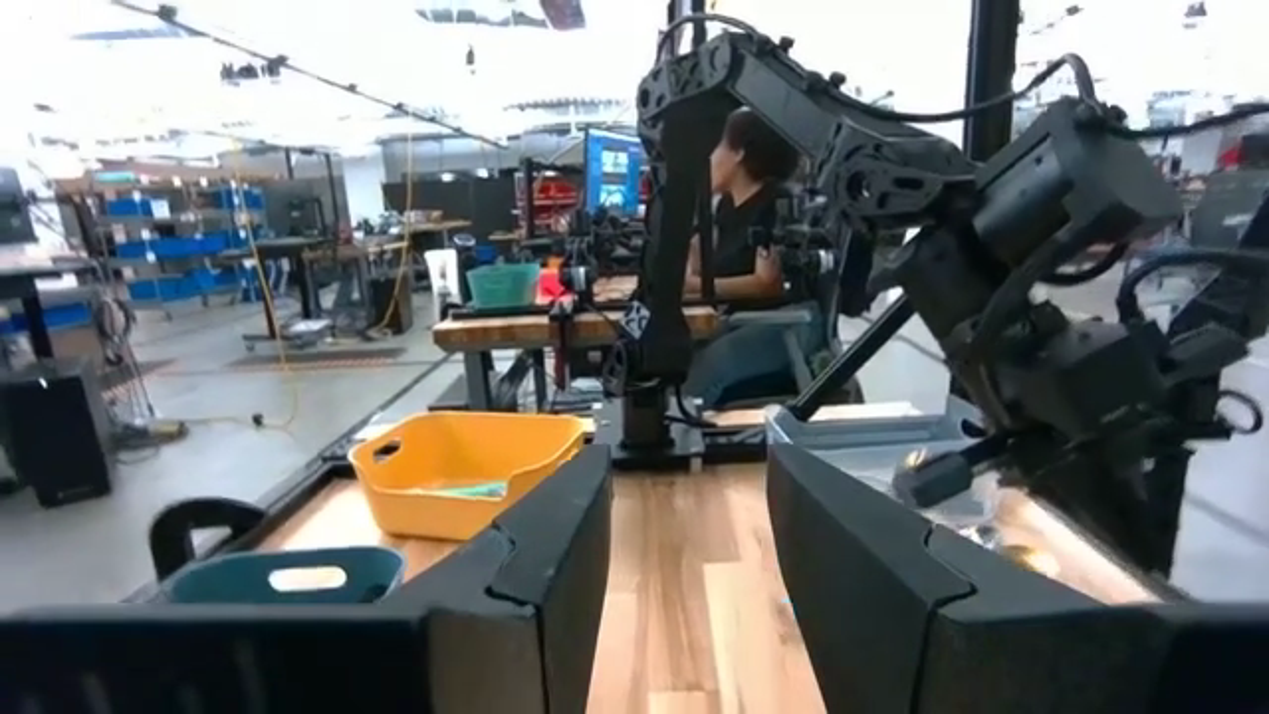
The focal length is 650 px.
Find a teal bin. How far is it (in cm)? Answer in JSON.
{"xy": [227, 582], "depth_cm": 40.7}
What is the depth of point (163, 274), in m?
5.187
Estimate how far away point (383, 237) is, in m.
5.312
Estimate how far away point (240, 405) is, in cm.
389.7
